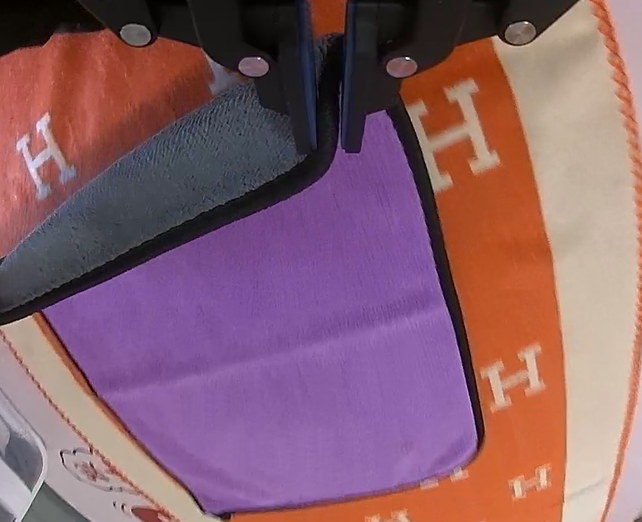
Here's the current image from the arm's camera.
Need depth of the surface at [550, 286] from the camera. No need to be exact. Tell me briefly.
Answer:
About 205 millimetres from the camera.
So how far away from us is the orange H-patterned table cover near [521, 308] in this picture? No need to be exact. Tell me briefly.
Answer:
I'd estimate 213 millimetres.
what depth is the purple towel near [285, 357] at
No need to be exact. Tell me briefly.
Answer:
Depth: 234 millimetres.
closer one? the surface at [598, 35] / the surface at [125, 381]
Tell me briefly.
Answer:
That's the surface at [598, 35].
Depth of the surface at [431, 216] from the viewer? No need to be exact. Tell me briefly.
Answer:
Close to 190 millimetres.
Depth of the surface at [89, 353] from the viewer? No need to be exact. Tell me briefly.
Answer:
The surface at [89, 353] sits about 254 millimetres away.
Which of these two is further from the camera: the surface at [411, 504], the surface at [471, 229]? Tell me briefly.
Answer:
It's the surface at [411, 504].
